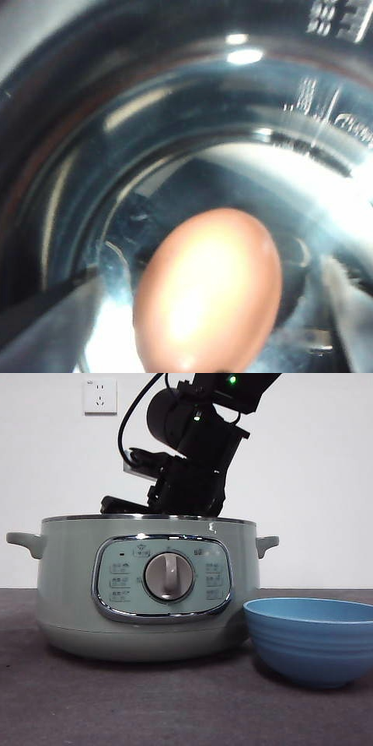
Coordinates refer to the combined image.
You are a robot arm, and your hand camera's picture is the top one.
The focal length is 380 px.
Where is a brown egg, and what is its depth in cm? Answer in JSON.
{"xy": [206, 305], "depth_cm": 10.1}
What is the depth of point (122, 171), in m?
0.161
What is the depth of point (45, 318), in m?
0.094
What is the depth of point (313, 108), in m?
0.150
